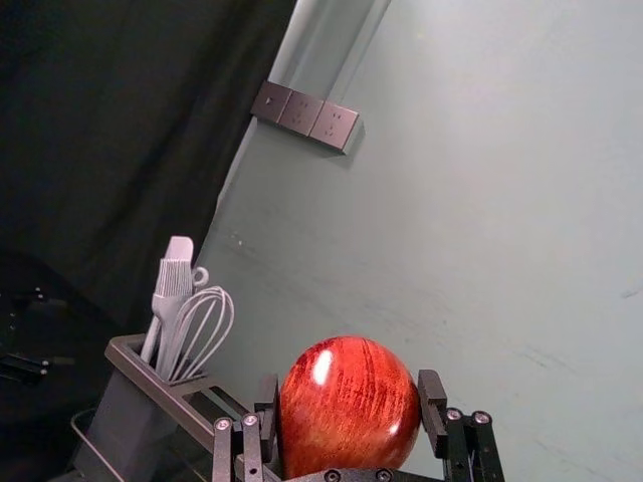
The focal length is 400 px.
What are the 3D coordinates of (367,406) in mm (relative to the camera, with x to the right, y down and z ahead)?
(16, 57, 136)

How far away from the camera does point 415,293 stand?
803 millimetres

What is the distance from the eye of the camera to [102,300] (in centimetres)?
93.3

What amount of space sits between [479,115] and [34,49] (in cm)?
80.4

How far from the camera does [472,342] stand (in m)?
0.755

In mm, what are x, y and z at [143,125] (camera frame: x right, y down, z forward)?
(-369, -243, 817)

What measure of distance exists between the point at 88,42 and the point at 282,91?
15.42 inches

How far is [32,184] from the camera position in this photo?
733 mm

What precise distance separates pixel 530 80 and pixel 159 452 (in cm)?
83.5

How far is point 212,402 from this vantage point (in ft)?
1.077

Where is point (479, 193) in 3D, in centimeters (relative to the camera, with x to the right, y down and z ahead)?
(31.0, -9.5, 76.9)

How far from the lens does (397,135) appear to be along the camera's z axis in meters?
0.844

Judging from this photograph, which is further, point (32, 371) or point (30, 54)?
point (30, 54)

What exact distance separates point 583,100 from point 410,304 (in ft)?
1.614

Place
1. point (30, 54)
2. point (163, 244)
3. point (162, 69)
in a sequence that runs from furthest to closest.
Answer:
point (163, 244), point (162, 69), point (30, 54)

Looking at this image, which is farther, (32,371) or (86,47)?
(86,47)

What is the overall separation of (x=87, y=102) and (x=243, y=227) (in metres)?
0.413

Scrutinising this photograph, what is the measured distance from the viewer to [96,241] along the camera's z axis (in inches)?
33.51

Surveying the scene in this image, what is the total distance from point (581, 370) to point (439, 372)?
24.2 cm

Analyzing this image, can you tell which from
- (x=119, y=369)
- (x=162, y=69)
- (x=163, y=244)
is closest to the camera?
(x=119, y=369)

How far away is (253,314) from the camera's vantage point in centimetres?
94.5

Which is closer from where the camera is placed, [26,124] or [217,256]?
[26,124]

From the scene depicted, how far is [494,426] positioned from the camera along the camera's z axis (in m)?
0.730
